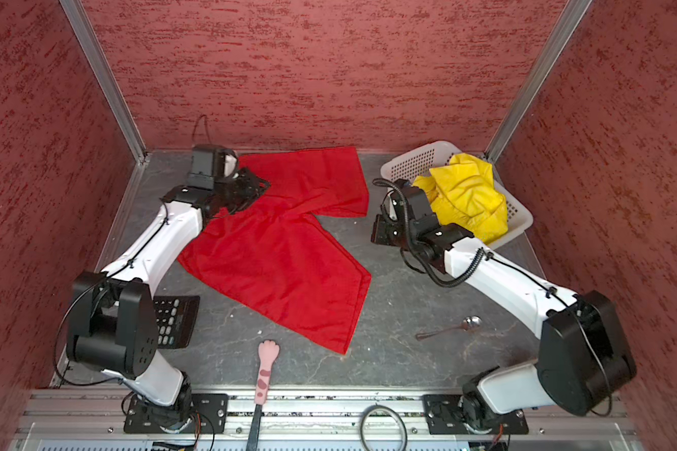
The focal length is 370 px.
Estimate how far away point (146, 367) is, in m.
0.48
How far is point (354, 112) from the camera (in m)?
1.15
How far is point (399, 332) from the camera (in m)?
0.87
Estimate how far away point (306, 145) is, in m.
1.26
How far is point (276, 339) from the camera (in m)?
0.85
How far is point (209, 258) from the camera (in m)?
0.94
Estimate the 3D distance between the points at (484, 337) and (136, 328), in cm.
77.5
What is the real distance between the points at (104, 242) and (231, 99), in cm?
55.7
